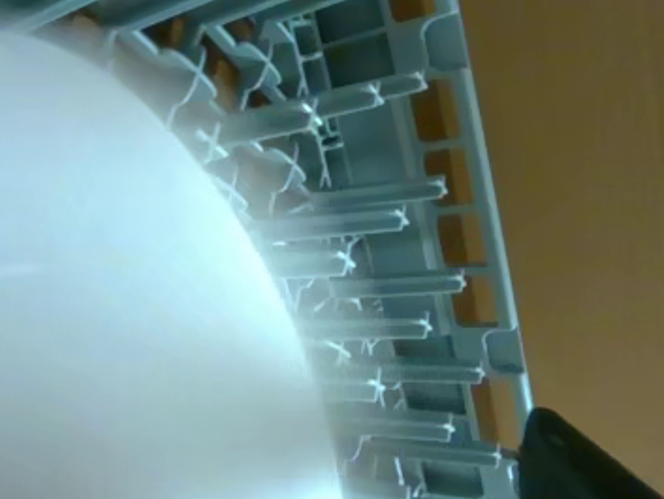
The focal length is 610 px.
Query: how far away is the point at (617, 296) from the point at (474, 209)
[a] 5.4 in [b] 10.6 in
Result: [b]
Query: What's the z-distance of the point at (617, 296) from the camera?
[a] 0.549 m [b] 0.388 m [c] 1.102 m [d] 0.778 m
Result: [a]
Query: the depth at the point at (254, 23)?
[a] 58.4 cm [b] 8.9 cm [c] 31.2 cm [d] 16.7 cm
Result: [c]
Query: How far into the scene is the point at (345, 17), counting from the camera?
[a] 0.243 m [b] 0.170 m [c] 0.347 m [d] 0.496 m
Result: [c]
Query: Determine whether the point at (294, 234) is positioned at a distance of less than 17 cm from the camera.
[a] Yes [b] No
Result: [b]
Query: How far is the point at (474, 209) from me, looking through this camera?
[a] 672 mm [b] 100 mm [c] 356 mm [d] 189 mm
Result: [c]
